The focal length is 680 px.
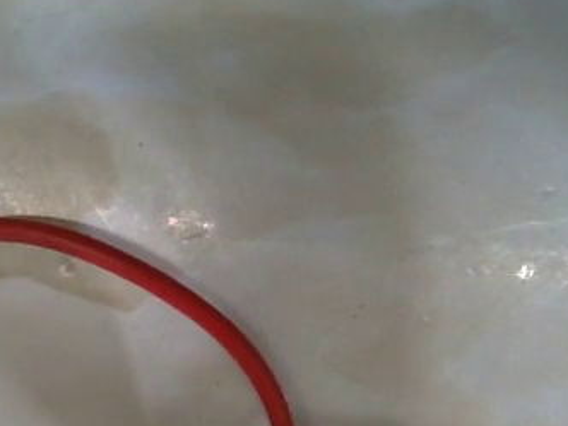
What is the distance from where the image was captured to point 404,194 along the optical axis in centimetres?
9.0

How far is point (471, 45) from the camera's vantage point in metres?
0.089

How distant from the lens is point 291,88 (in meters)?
0.090

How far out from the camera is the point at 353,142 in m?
0.090

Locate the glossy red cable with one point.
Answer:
(142, 272)

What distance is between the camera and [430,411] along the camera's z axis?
9.0 centimetres

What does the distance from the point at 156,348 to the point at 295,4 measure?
49mm

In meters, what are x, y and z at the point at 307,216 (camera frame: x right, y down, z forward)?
(0.003, 0.001, 0.090)

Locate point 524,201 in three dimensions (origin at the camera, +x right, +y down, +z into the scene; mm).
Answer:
(31, -1, 89)

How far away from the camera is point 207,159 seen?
91 mm

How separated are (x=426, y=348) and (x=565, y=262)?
0.069 feet

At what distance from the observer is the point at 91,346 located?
0.092 meters

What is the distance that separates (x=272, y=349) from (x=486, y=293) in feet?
0.097

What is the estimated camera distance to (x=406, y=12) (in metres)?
0.089
